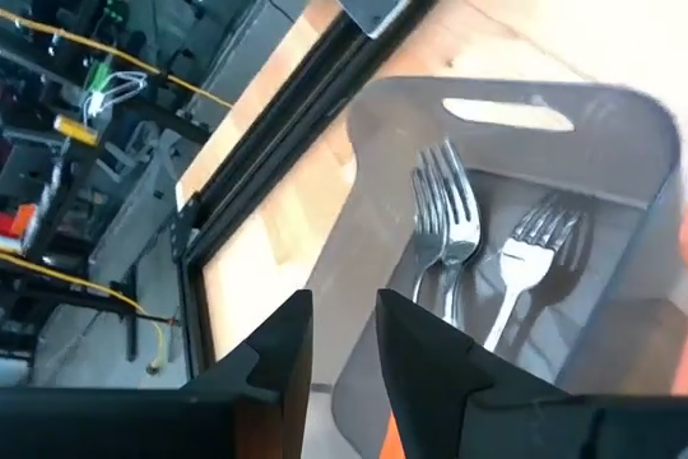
Prompt: what correction lines the end effector up with the grey tray near column 630, row 202? horizontal and vertical
Roughly is fine. Reply in plain English.
Response: Approximately 0.13 m to the right and 0.01 m up.

Prompt: Do I correct left or right to get aligned with the handle near column 511, row 295? Reply in plain English.
Response: Right, as far as I can tell.

Prompt: Tell me the sideways distance I'd have to cover to line up with the silver-handled fork near column 543, row 231. Roughly is fine. Reply in plain English.
Response: Approximately 0.11 m to the right.

Prompt: tcp to the grey tray near column 630, row 202 along the approach axis, how far
Roughly is fine. Reply in plain English.
Response: The grey tray near column 630, row 202: 0.08 m.

